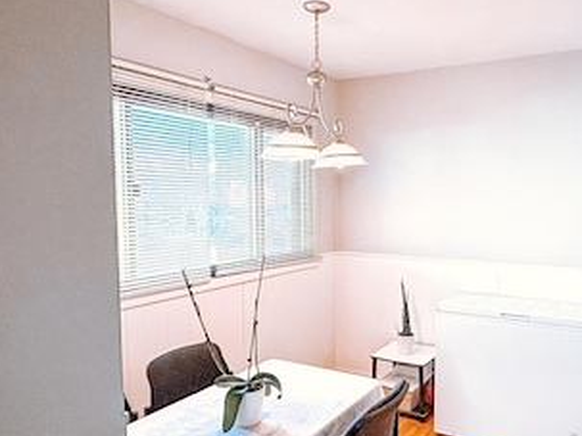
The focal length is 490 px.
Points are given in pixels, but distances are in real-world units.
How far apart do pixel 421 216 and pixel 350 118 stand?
3.24ft

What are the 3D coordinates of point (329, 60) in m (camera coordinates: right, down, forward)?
(0.30, -1.08, 3.41)

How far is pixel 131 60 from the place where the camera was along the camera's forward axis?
2522mm

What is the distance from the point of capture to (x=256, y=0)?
240 cm

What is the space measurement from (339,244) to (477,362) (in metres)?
1.57

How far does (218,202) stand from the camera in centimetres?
305

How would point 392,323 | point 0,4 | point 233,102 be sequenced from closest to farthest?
point 0,4
point 233,102
point 392,323

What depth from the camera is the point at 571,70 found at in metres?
2.92

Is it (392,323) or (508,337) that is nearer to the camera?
(508,337)

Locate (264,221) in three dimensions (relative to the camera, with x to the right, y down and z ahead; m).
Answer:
(-0.15, 0.03, 3.34)

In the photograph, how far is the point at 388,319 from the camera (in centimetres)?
371

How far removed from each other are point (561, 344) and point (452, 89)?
1.89 m

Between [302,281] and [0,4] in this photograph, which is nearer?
[0,4]

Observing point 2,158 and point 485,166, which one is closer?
point 2,158

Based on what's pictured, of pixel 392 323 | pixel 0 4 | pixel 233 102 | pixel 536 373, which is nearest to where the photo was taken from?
pixel 0 4

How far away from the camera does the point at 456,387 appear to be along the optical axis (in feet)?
9.37

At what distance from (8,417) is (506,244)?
316cm

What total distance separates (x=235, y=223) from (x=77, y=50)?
243cm

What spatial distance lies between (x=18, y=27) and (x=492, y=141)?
3124 mm

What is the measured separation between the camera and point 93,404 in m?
0.77

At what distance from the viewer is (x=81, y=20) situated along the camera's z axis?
741mm

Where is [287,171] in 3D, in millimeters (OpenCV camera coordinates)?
(9, -323, 3544)

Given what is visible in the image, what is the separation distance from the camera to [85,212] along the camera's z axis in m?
0.75
